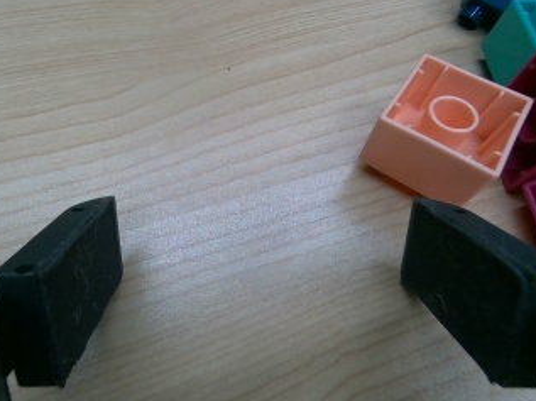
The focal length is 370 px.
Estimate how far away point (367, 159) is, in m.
0.113
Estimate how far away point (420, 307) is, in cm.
9.8
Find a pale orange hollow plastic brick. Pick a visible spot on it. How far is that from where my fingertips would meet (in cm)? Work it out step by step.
Where the fingertips would meet: at (258, 222), depth ≈ 11.4 cm
Pale orange hollow plastic brick: at (438, 142), depth ≈ 9.3 cm
Forward = object depth - fingertip depth = 9.3 - 11.4 = -2.1 cm
Right of the fingertips ≈ 4.4 cm
Down from the fingertips ≈ -2.2 cm
Distance = sqrt(forward^2 + right^2 + down^2) = sqrt((-2.1)^2 + 4.4^2 + (-2.2)^2) = 5.3 cm
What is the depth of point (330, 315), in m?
0.097
